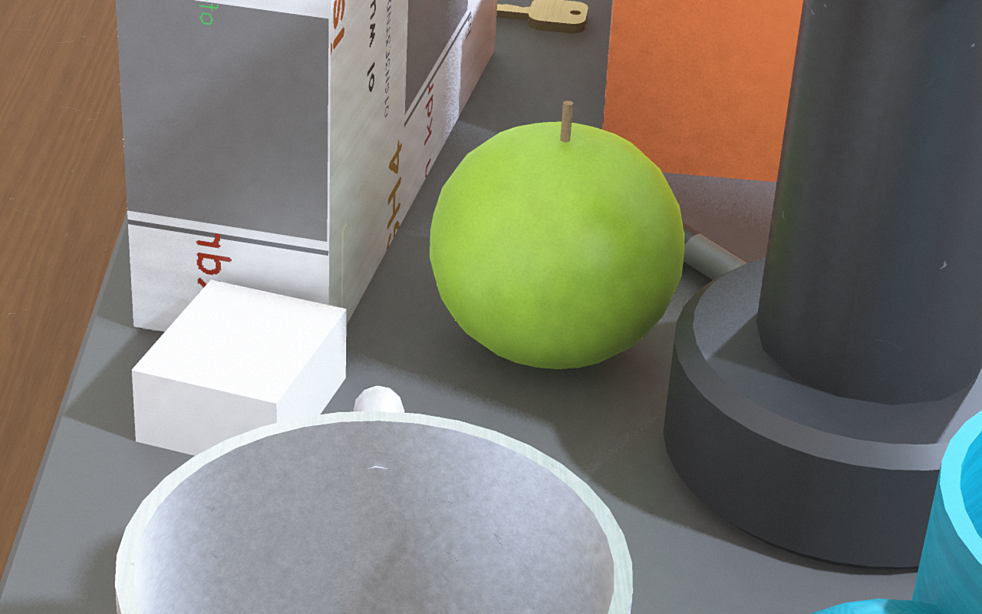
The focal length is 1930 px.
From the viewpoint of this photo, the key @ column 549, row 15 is 68 cm away.
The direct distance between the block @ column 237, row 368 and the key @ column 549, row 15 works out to 27 cm.
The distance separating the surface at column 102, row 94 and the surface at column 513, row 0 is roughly 148 cm.
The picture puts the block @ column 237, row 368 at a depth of 46 cm.
